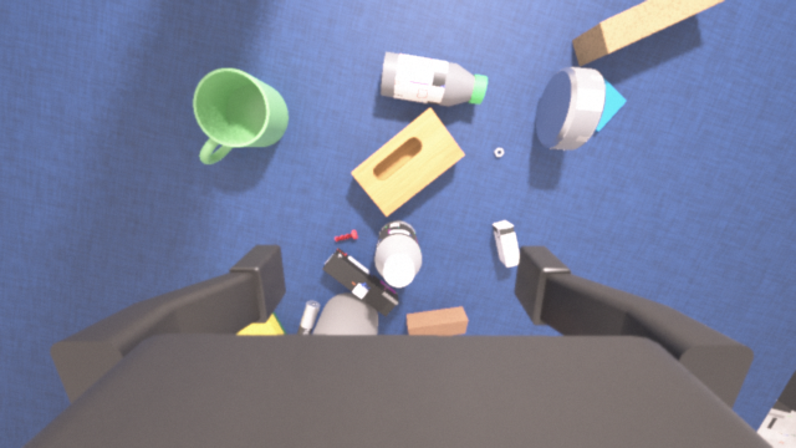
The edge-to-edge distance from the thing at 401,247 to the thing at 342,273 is 3.4 centimetres.
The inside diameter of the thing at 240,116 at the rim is 7.2 centimetres.
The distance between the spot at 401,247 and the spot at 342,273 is 11.4 centimetres.
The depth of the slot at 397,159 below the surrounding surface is 2.6 centimetres.
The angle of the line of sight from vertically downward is 13 degrees.
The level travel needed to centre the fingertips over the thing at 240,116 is 19.0 centimetres.
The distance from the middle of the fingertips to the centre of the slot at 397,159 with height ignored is 3.5 centimetres.
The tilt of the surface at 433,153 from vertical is 90 degrees.
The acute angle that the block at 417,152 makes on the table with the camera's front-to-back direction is 55 degrees.
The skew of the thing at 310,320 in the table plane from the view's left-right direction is 70 degrees.
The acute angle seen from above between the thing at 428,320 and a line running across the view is 8 degrees.
